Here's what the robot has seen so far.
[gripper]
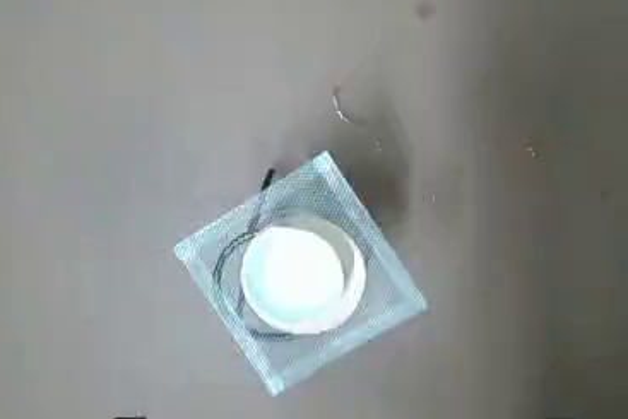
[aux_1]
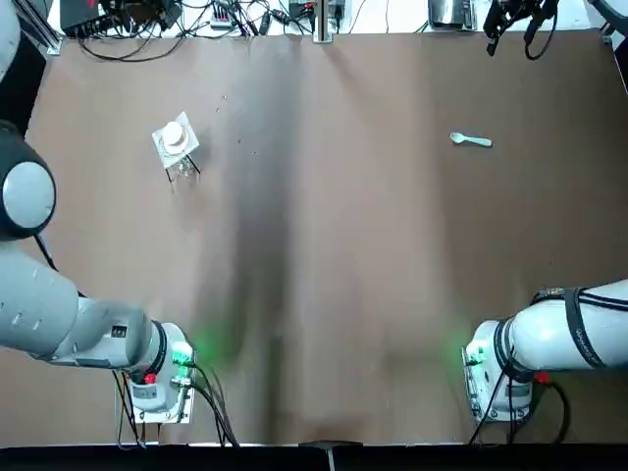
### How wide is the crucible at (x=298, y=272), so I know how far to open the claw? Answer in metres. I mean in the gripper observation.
0.08

